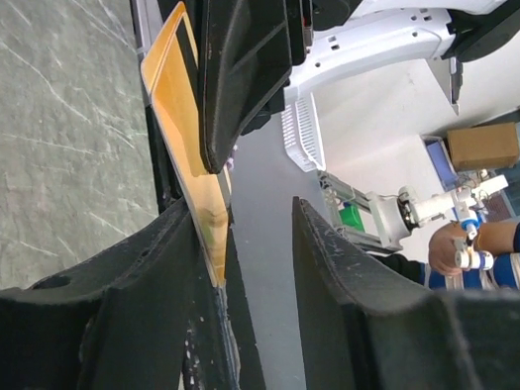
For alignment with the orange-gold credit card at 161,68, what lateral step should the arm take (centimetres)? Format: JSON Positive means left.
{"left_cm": 2.3}
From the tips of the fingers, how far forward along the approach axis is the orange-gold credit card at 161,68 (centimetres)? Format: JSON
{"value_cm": 1.5}
